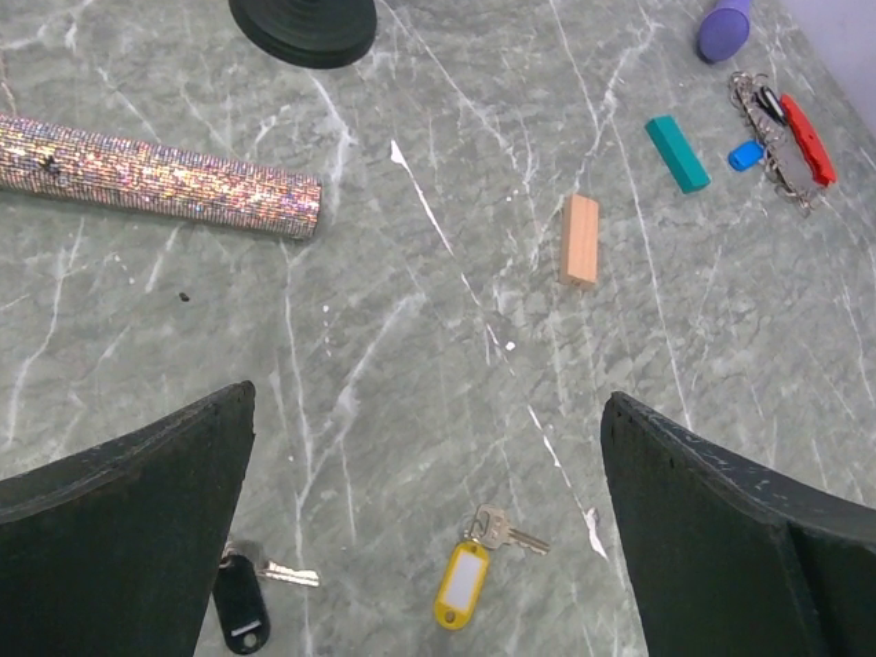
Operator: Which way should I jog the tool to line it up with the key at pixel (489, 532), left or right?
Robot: right
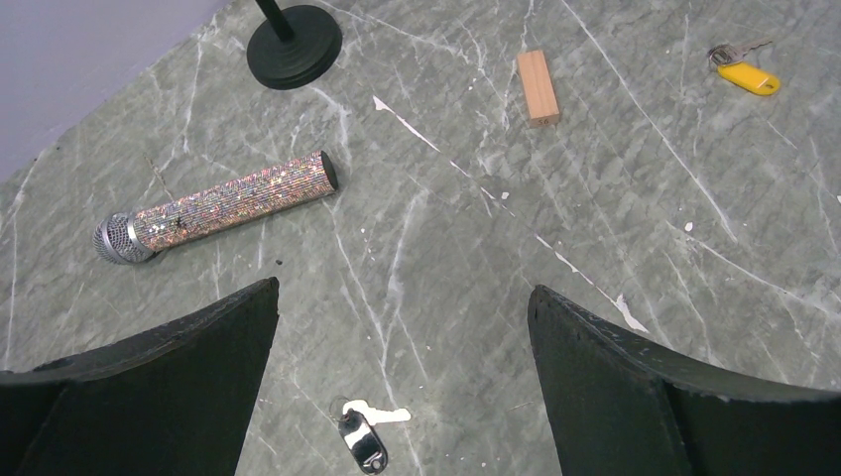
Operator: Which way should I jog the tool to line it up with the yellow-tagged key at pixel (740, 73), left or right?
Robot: right
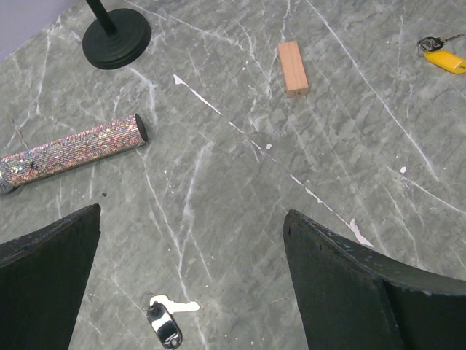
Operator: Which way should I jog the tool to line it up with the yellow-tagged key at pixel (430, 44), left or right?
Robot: right
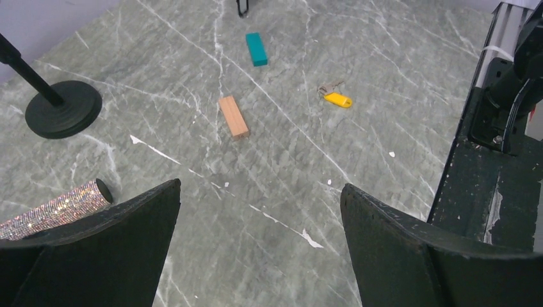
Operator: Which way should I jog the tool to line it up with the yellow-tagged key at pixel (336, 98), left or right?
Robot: right
